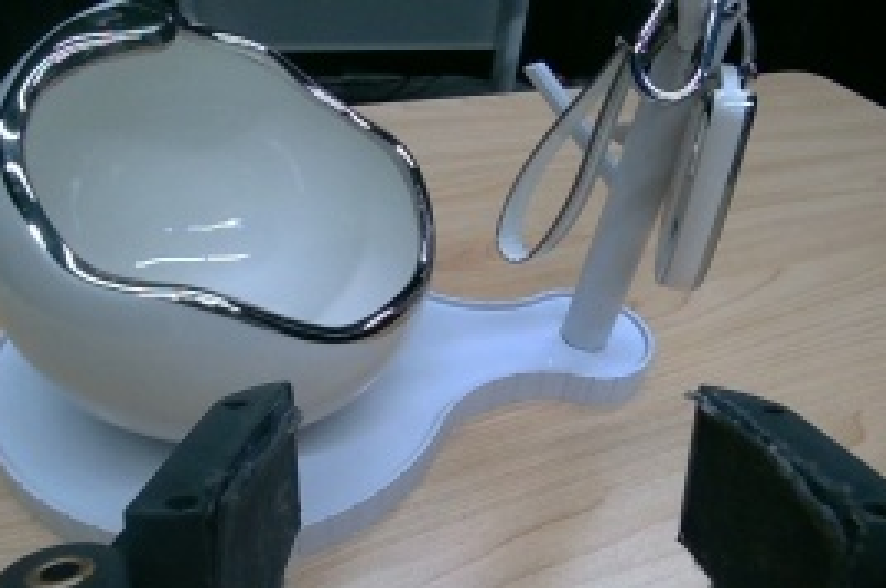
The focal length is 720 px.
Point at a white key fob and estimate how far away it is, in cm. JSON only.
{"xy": [702, 183], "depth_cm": 20.7}
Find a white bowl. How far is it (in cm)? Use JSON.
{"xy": [203, 213], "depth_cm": 26.0}
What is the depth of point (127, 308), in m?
0.171
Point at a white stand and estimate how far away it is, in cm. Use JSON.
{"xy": [484, 355], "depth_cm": 28.9}
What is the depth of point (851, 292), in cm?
37.7
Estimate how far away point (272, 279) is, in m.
0.273
